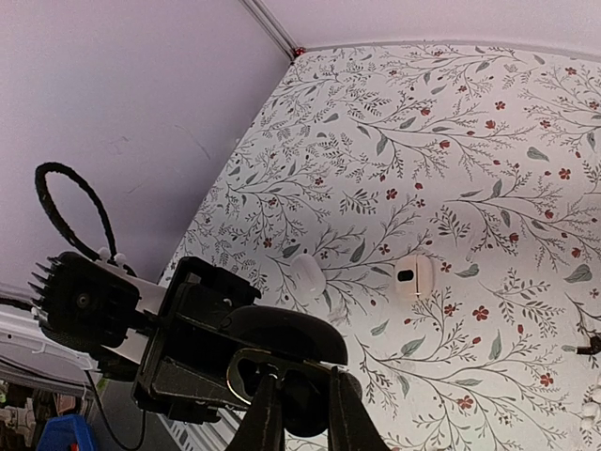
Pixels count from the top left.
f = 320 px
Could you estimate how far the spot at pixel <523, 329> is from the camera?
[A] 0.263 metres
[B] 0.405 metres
A
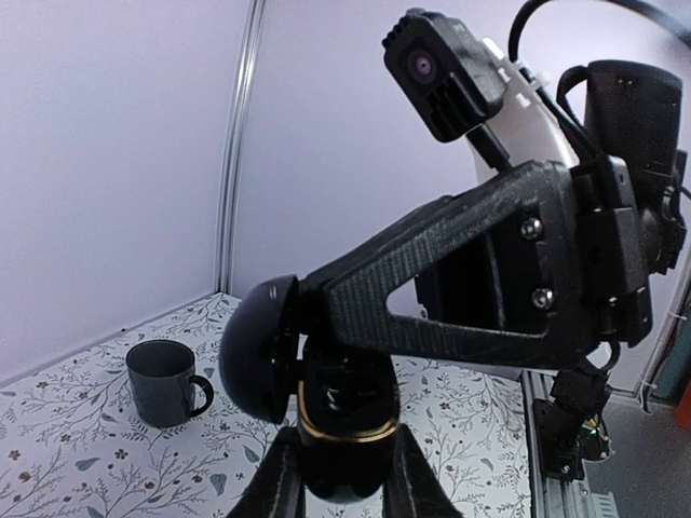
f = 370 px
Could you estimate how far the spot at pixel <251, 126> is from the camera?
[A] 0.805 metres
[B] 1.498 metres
A
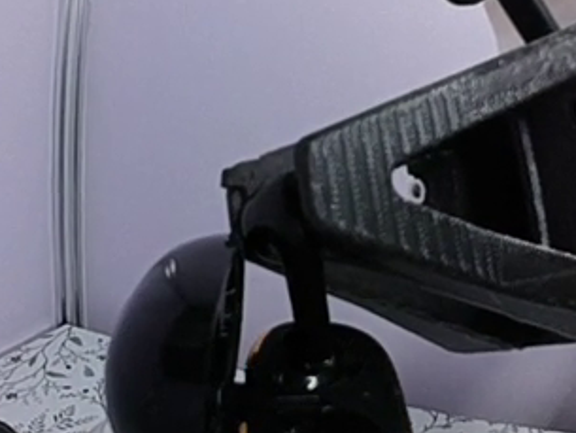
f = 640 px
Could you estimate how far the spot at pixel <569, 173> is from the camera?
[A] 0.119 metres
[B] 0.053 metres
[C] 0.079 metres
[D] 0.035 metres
A
